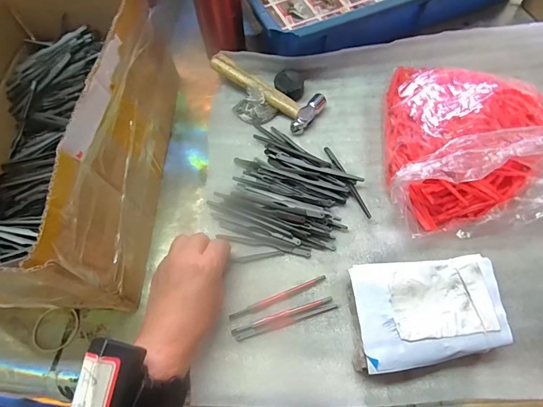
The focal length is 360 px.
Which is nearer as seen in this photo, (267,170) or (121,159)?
(121,159)

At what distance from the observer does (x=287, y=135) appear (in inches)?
17.99

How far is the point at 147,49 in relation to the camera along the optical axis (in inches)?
15.67

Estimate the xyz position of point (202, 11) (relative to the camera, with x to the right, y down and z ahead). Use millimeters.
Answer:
(-86, -238, 449)

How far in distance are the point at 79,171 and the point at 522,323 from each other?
0.434 metres

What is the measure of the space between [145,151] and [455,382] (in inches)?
14.90

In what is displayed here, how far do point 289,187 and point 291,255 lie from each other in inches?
3.02

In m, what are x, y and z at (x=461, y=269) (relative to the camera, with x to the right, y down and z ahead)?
(0.177, 0.062, 0.338)

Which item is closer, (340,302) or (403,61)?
(340,302)

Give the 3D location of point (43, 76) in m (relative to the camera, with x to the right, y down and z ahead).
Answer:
(-0.261, -0.145, 0.418)

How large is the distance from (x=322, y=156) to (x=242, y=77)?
14.7cm

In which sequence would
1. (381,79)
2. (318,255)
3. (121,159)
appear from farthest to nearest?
(381,79), (318,255), (121,159)

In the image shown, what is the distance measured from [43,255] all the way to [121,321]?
148 mm

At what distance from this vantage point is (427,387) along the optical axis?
0.329m

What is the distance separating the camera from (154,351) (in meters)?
0.282

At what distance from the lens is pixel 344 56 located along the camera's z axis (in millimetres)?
487

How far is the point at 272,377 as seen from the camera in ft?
1.097

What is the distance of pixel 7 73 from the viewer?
0.431 meters

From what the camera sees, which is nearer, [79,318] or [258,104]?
[79,318]

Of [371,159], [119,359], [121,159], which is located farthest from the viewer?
[371,159]

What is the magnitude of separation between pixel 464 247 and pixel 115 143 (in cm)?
36.7

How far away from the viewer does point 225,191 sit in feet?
1.355

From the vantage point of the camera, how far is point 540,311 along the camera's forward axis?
36.4 cm
